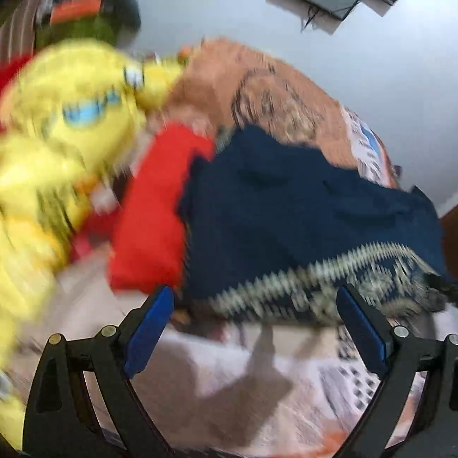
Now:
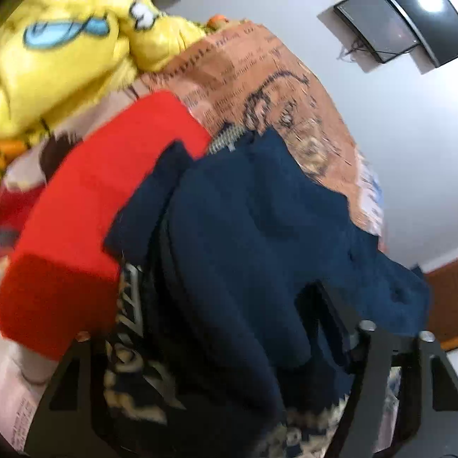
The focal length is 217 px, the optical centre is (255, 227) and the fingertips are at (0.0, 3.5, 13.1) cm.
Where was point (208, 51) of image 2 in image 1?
[190, 82]
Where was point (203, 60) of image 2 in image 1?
[189, 89]
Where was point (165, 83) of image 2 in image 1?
[168, 116]
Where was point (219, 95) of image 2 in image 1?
[210, 108]
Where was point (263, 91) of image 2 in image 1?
[241, 94]
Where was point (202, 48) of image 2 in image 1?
[185, 81]
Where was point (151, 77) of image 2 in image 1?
[158, 115]
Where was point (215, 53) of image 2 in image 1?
[195, 81]
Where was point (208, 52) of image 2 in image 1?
[190, 83]
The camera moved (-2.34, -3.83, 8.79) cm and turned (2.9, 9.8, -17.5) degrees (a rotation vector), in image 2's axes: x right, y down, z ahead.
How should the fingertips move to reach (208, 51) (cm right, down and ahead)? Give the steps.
Match in image 1: (190, 82)
Lens distortion: too large to triangulate
Estimated depth ≈ 19.0 cm
Right of the camera ≈ -5.6 cm
Down from the camera ≈ -20.9 cm
From the fingertips = (right, down, depth) - fingertips = (-5.6, -20.9, 19.0) - (0.0, 3.5, 13.1) = (-5.6, -24.4, 5.9) cm
Is that point where the fingertips would close? no
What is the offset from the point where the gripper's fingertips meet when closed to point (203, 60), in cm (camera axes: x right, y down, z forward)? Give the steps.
Match in image 1: (189, 89)
Lens distortion: too large to triangulate
Estimated depth ≈ 19.6 cm
Right of the camera ≈ -6.1 cm
Down from the camera ≈ -19.8 cm
From the fingertips = (right, down, depth) - fingertips = (-6.1, -19.8, 19.6) - (0.0, 3.5, 13.1) = (-6.1, -23.3, 6.5) cm
Is that point where the fingertips would close? no
